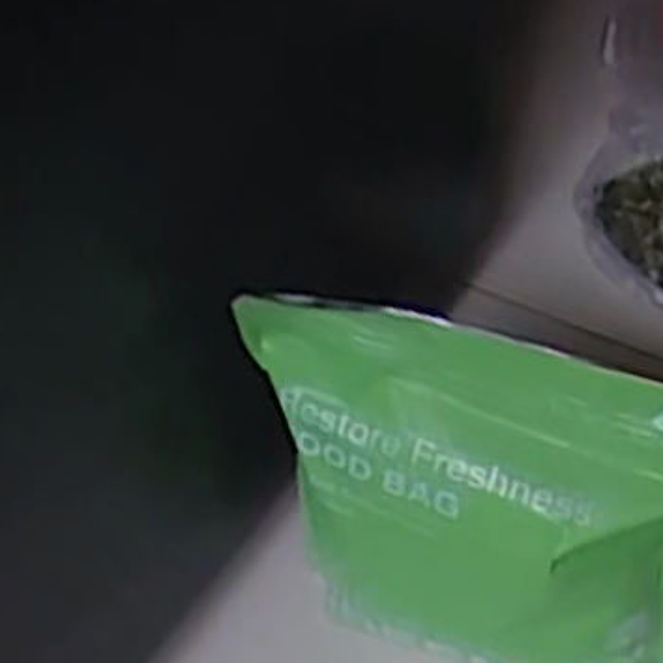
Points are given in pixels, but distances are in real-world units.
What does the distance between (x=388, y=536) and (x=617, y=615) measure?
0.11 metres

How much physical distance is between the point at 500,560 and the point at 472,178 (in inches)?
15.58

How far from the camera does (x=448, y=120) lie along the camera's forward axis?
2.826 feet

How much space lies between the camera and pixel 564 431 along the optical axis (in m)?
0.54

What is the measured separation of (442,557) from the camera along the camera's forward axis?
1.901 ft

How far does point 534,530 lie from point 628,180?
1.300ft

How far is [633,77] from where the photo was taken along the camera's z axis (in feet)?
3.04

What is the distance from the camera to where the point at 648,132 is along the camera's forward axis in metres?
0.92

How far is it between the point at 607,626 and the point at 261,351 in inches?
7.61

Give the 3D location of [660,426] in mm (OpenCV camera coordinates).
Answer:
(129, 37, 531)

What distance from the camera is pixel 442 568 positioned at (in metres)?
0.58

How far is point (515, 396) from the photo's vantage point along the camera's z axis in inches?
21.59

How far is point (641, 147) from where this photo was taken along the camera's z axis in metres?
0.93

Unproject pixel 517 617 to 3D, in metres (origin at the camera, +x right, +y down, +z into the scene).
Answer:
(0.079, 0.122, 0.579)

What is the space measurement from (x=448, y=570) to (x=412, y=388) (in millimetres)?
83

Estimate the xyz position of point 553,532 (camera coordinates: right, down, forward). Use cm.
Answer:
(8.9, 8.0, 54.4)

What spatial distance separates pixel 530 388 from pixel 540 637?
0.402 feet

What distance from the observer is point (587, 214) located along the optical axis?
90.4cm
